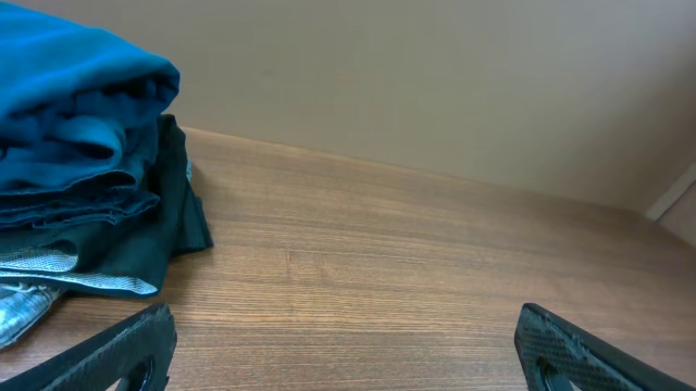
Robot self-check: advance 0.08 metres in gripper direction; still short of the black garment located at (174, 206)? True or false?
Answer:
true
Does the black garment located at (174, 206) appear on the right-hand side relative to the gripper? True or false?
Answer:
false
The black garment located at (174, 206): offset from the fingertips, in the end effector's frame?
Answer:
left: 0.145 metres; down: 0.065 metres; forward: 0.190 metres
